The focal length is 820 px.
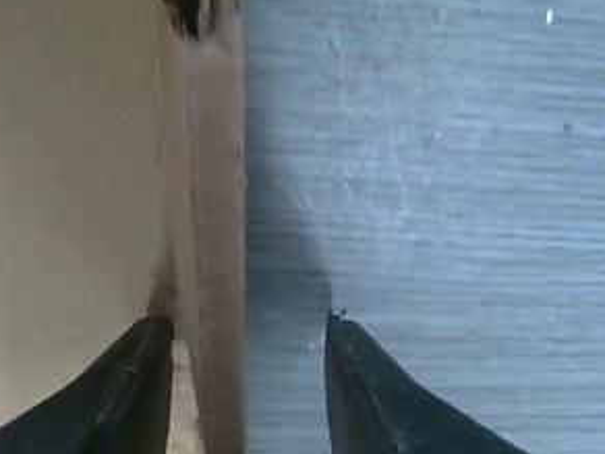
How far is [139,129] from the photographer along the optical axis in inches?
5.23

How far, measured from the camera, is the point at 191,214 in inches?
5.21

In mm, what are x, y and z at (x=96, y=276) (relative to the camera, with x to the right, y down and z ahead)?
(-37, 9, 142)

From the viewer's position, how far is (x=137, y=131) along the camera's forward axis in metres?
0.133

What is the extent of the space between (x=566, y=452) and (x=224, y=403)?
8.4cm

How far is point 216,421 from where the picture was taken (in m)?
0.148

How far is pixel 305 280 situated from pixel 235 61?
4.6 cm

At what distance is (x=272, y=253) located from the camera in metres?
0.148

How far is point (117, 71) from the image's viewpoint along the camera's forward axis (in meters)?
0.128

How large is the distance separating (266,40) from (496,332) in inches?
2.99

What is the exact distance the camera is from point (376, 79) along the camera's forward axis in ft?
0.448

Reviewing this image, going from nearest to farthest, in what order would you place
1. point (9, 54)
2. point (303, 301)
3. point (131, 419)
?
point (131, 419) < point (9, 54) < point (303, 301)

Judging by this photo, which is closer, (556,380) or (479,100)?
(479,100)

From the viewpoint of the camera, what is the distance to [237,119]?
12.9 centimetres

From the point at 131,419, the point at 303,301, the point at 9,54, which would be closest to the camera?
the point at 131,419

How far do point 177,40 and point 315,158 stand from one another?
3.3cm

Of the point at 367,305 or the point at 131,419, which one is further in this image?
the point at 367,305

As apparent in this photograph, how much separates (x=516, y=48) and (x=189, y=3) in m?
0.056

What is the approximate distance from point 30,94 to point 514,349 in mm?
106

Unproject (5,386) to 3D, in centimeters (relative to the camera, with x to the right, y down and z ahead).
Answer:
(-5.5, 3.0, 14.7)

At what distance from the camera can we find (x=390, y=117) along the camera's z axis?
0.140 m

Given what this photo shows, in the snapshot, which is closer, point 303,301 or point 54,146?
point 54,146

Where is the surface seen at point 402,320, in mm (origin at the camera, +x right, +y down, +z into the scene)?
(19, 18, 160)
